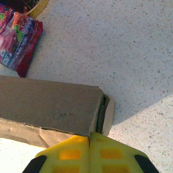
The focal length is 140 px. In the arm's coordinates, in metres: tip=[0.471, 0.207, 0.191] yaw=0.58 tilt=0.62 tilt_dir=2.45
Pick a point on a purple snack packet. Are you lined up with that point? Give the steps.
Purple snack packet: at (7, 35)
Spot straight below the gripper: (109, 117)
Gap right in the image ≈ -0.195 m
Gap up in the image ≈ 0.164 m
Image right, in the arm's axes = (cos(yaw), sin(yaw)) = (cos(0.58), sin(0.58)) = (0.836, 0.548)
Image up, in the arm's axes = (-sin(yaw), cos(yaw)) = (-0.548, 0.836)
Move = gap right · image right + gap up · image up = -0.195 · (0.836, 0.548) + 0.164 · (-0.548, 0.836) = (-0.253, 0.030) m
Goal = tip + move = (0.471, 0.207) + (-0.253, 0.030) = (0.218, 0.237) m
Length of the move = √((-0.253)² + 0.030²) = 0.255 m
Lined up (within 0.02 m)? 0.255 ≥ 0.02, so no
